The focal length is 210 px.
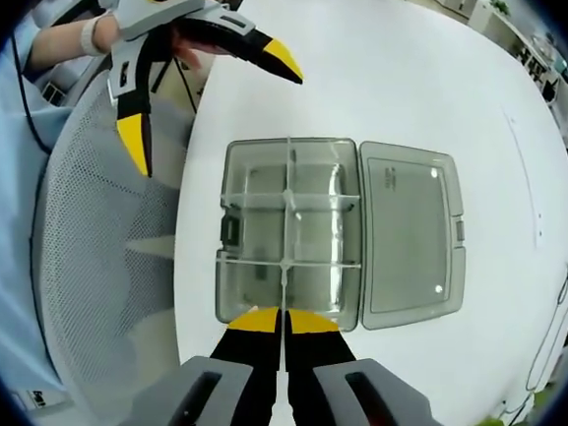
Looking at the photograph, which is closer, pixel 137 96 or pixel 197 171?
pixel 137 96

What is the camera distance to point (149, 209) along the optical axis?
0.778 feet

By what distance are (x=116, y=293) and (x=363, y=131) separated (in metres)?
0.366

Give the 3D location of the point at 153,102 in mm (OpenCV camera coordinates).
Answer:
(-167, -142, 200)

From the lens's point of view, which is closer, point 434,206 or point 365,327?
point 365,327

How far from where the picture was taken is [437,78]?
0.220m

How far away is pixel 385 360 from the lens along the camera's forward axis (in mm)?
163

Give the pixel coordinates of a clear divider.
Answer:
(284,272)

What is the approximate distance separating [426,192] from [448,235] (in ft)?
0.161

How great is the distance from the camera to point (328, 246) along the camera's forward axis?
19.6 cm

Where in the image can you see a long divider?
(290, 172)

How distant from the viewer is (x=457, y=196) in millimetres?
159

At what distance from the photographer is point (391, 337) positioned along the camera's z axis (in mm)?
168

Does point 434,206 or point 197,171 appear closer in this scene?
point 434,206

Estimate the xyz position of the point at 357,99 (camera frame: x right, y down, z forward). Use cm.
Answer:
(9.4, -14.4, 22.6)

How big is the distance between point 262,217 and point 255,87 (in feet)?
0.606

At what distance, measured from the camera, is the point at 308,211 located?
204 mm

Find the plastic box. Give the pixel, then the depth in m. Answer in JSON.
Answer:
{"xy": [226, 178], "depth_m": 0.175}

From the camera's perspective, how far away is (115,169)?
188mm

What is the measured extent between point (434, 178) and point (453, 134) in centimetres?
11.3
